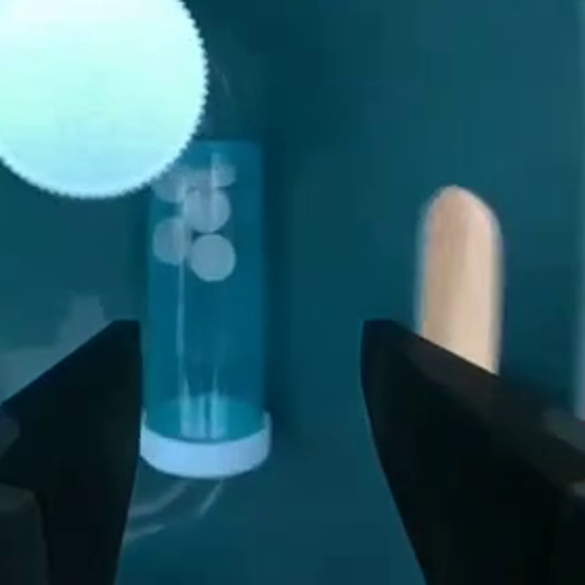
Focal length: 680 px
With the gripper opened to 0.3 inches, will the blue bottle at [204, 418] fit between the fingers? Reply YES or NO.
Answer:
NO
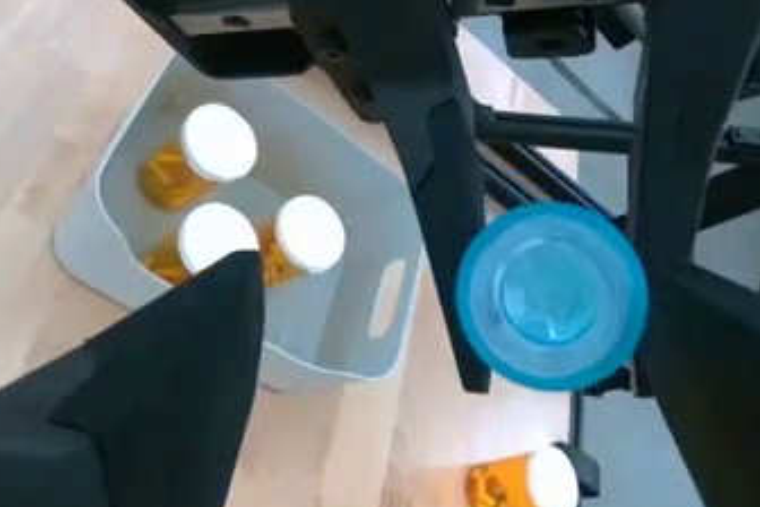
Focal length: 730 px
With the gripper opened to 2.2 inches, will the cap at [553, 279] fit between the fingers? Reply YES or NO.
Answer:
YES
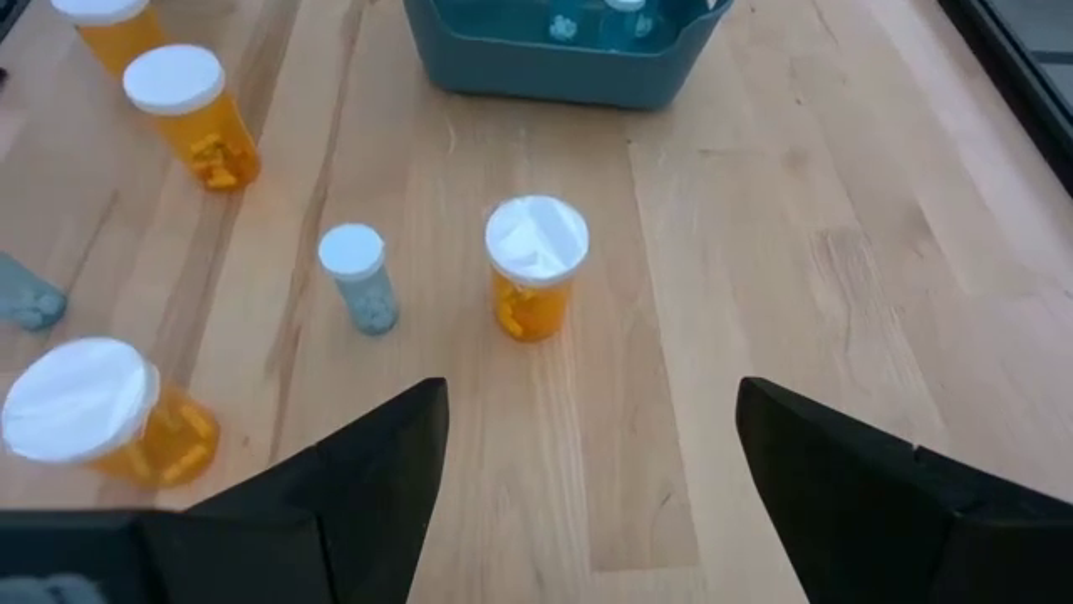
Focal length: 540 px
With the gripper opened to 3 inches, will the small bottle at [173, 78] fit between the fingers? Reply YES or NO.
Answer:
YES
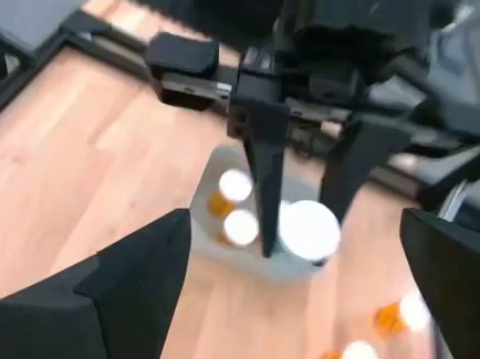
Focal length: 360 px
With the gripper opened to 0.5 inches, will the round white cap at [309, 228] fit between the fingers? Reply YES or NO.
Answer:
NO
